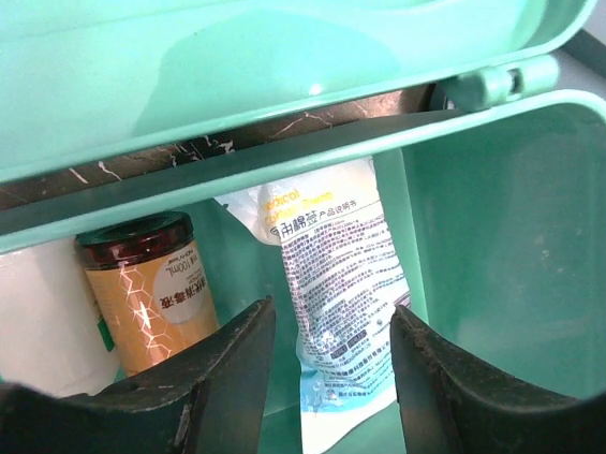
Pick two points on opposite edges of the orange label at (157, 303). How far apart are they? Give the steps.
True span ≈ 4.0 cm
Endpoints: (108, 323), (206, 284)
Span in the image = √((206 - 108)² + (323 - 284)²) = 105 px
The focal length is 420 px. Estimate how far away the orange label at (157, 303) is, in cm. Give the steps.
Distance = focal length · true span / span in the image = 420 · 4.0 / 105 = 16.0 cm
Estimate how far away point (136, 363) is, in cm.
16.7
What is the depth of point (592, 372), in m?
0.138
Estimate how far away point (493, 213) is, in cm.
15.6
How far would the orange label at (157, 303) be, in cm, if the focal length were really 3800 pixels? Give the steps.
Distance = focal length · true span / span in the image = 3800 · 4.0 / 105 = 144.8 cm
